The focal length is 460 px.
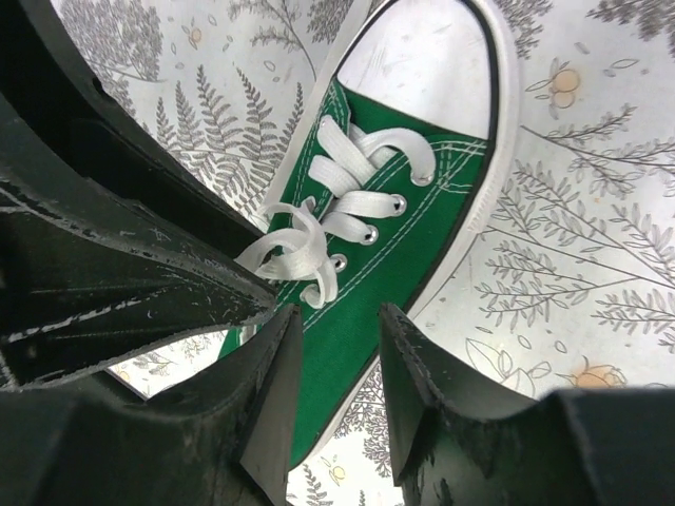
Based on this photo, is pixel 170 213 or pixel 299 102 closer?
pixel 170 213

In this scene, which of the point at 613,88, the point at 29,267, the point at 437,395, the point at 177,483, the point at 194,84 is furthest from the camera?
the point at 194,84

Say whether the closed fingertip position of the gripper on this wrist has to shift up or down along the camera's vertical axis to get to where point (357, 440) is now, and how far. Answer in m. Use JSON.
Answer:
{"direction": "down", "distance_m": 0.085}

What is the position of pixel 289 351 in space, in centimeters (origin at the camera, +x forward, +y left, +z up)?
(11.6, 1.2, -2.5)

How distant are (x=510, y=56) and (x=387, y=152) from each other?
62 mm

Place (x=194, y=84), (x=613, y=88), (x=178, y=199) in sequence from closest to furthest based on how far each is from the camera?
(x=178, y=199), (x=613, y=88), (x=194, y=84)

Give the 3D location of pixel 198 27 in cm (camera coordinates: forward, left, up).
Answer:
(27.9, 8.5, 13.7)

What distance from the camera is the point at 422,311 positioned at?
23.1cm

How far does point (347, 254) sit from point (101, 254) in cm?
10.1

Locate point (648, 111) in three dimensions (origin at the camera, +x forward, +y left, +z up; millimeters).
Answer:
(185, -128, 58)

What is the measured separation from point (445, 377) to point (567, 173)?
151 mm

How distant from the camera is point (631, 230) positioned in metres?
0.19

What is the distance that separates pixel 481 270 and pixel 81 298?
16.7cm

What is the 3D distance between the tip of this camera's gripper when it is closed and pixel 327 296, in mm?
44

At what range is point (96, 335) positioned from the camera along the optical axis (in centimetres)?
14.2

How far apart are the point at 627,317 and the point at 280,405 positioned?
0.17 metres

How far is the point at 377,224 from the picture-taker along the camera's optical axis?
19.5 centimetres

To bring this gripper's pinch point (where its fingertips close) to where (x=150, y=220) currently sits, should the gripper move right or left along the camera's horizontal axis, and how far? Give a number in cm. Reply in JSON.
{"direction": "left", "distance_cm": 5.2}

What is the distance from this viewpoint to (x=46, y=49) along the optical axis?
117mm

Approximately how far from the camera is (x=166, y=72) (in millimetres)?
292

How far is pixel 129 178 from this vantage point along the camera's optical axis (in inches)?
5.67

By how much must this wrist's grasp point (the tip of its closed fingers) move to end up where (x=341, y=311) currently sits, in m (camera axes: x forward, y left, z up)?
(0.057, -0.001, -0.006)

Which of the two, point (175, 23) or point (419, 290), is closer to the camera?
point (419, 290)

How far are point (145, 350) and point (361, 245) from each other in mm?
95

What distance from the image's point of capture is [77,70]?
129mm

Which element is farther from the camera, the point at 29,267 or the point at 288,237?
the point at 288,237

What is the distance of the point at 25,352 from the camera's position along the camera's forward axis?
13.0 centimetres
